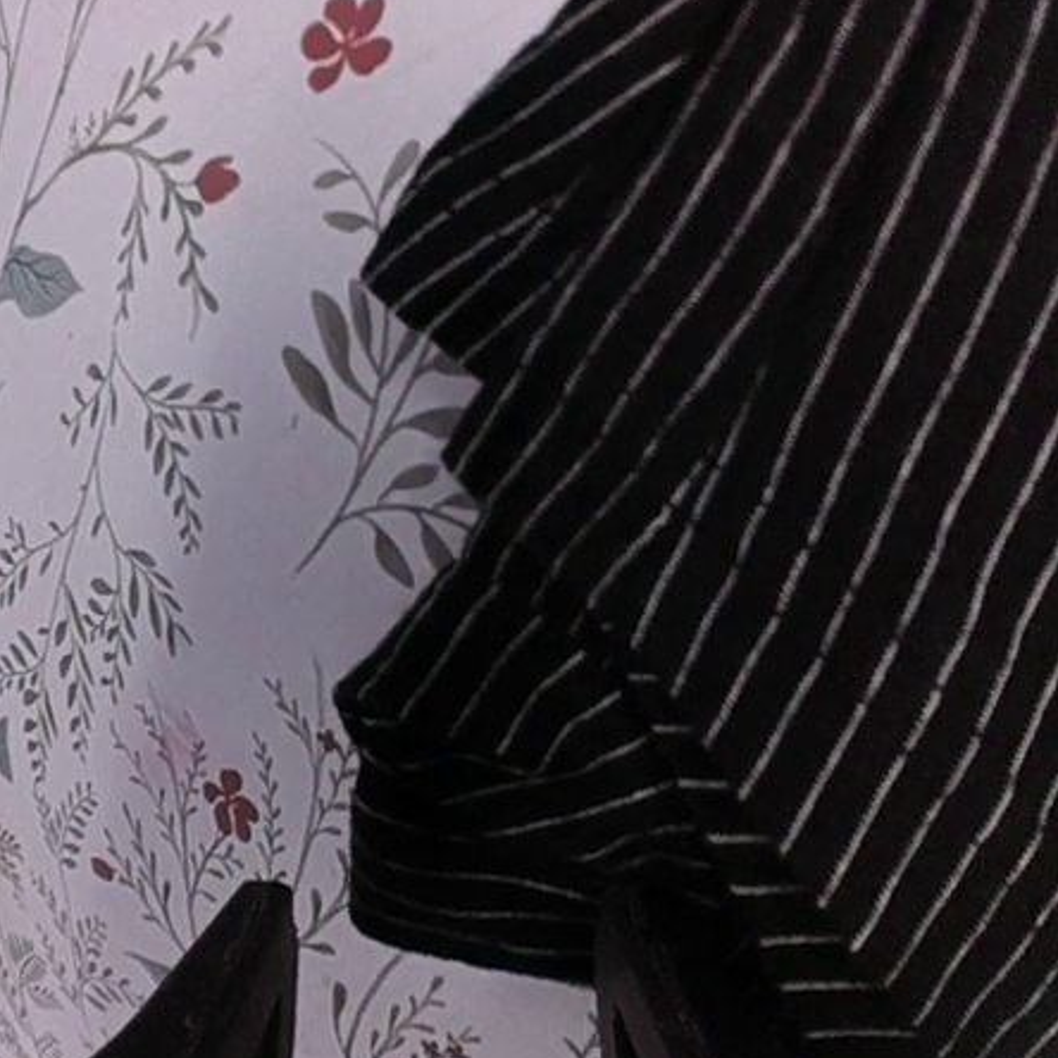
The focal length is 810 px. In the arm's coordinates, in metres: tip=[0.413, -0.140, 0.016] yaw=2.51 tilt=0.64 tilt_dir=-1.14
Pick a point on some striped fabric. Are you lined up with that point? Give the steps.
Striped fabric: at (811, 256)
Where the gripper would land if lowered straight down: (478, 892)
Gap right in the image ≈ 0.037 m
Gap up in the image ≈ 0.077 m
Image right, in the arm's axes = (cos(yaw), sin(yaw)) = (cos(2.51), sin(2.51)) = (-0.807, 0.590)
Image up, in the arm's axes = (-sin(yaw), cos(yaw)) = (-0.590, -0.807)
Move = gap right · image right + gap up · image up = 0.037 · (-0.807, 0.590) + 0.077 · (-0.590, -0.807) = (-0.075, -0.040) m
New position = tip + move = (0.413, -0.140) + (-0.075, -0.040) = (0.338, -0.180) m
Length of the move = √((-0.075)² + (-0.040)²) = 0.085 m
Lined up (within 0.02 m)? 0.085 ≥ 0.02, so no
